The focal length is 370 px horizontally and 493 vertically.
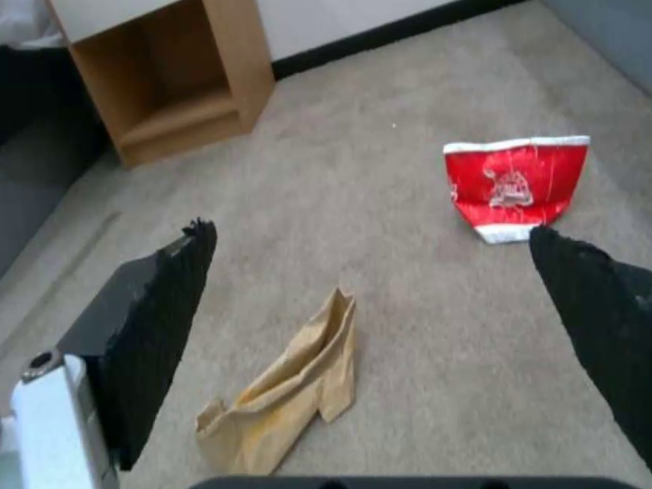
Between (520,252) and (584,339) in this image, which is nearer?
(584,339)

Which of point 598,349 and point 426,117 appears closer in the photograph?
point 598,349

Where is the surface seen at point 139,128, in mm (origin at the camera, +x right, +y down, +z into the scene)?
(-540, -253, 1090)

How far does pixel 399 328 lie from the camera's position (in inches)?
16.96

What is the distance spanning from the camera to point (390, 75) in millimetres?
973

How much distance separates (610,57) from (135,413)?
871 millimetres

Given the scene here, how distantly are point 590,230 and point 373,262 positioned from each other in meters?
0.269

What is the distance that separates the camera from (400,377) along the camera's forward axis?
1.277 feet

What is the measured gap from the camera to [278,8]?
1160mm

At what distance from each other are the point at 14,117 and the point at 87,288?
0.453 metres

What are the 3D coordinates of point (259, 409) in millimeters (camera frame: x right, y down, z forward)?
(-63, 118, 358)

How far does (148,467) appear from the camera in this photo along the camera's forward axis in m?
0.414

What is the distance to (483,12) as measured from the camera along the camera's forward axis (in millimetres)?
1087

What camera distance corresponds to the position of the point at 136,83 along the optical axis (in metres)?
1.159

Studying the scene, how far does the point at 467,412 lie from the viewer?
1.124 feet

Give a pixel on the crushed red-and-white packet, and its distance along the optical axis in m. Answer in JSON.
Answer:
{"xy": [515, 185], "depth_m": 0.451}

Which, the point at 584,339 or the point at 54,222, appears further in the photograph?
the point at 54,222

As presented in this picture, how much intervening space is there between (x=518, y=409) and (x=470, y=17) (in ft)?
3.371

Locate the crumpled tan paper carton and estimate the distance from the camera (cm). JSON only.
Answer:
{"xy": [284, 391], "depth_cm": 36.7}
